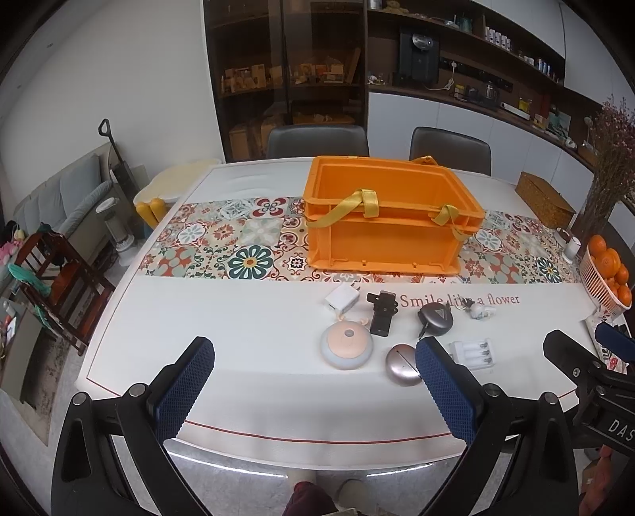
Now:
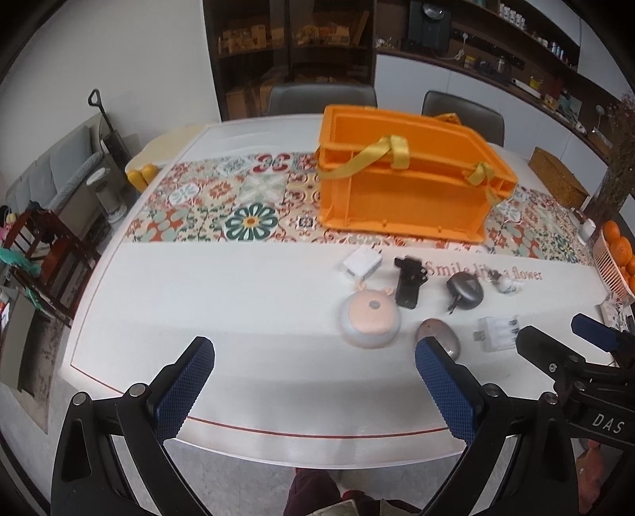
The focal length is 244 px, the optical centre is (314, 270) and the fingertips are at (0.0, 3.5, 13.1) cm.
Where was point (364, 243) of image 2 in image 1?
[346, 280]
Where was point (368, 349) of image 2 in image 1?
[344, 370]
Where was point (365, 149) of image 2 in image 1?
[341, 203]
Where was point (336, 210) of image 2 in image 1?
[321, 253]
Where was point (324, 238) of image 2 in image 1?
[312, 277]
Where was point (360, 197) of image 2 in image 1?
[341, 241]
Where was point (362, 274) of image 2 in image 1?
[341, 308]
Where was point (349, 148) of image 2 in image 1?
[327, 202]
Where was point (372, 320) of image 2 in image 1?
[347, 346]
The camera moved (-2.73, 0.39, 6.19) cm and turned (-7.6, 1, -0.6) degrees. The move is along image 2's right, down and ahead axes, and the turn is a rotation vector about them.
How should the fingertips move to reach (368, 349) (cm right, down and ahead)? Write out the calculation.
Match in image 1: (344, 370)
Lens distortion: small
Corrected for the turn = (344, 370) rotated by (7.6, -1, 0.6) degrees = (338, 334)
Shift in x = 338 − 368 = -30 px
Pixels from centre = 338 − 314 = 24 px
Depth = (focal length × move right − pixels from centre × move ahead) / shift = (244 × (-2.73) − 24 × 6.19) / (-30) = (-666.12 − 148.56) / (-30) = -814.68 / (-30) = 27.2 cm
Right of the camera ≈ 6.4 cm
Down from the camera ≈ 9.4 cm
From the fingertips = (right, down, depth) − fingertips = (6.4, 9.4, 27.2) − (0.0, 3.5, 13.1) = (6.4, 5.9, 14.1) cm
Between the fingers? no
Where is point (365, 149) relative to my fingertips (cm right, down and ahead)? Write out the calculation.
Match in image 1: (341, 203)
Lens distortion: too large to triangulate
Depth by eye ≈ 25.3 cm
Right of the camera ≈ 5.9 cm
Down from the camera ≈ -13.9 cm
From the fingertips = (right, down, depth) − fingertips = (5.9, -13.9, 25.3) − (0.0, 3.5, 13.1) = (5.9, -17.4, 12.2) cm
Between the fingers? no
